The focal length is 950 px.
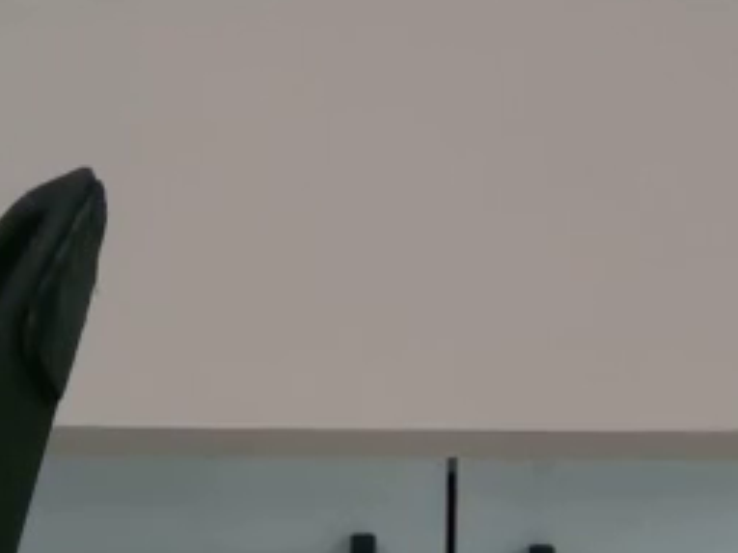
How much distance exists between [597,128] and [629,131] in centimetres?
1.7

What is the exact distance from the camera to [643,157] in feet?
1.600

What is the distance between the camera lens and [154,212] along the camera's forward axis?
18.75 inches

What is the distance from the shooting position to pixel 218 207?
47.8 cm

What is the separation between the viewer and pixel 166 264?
449 mm

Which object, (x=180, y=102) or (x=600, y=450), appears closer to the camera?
(x=600, y=450)

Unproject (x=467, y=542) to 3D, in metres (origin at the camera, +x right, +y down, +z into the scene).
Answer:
(0.047, 0.125, 0.452)

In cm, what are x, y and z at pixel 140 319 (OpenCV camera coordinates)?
(-10.1, 1.9, 42.6)

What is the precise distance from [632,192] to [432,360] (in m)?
0.146

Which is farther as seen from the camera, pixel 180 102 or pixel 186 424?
pixel 180 102

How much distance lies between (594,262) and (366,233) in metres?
0.109

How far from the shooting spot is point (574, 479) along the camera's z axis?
0.414m

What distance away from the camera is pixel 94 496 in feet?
1.445

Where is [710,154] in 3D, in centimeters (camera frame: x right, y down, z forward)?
(17.9, -6.4, 48.7)

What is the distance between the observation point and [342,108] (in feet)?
1.744

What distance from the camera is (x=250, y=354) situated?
41.0 cm

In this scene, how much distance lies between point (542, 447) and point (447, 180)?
15.7 cm

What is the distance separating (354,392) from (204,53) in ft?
0.920

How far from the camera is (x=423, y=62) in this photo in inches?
22.12

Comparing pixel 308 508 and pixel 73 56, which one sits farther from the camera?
pixel 73 56

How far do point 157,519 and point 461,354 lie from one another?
0.165 meters
